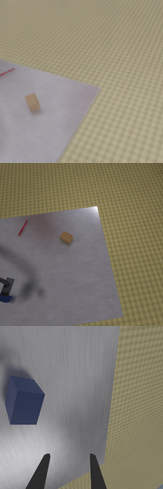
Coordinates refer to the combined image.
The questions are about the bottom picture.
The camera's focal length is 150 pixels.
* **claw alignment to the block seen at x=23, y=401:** 5.4 cm left / 1.2 cm up
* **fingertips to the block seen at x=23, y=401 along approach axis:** 6.2 cm
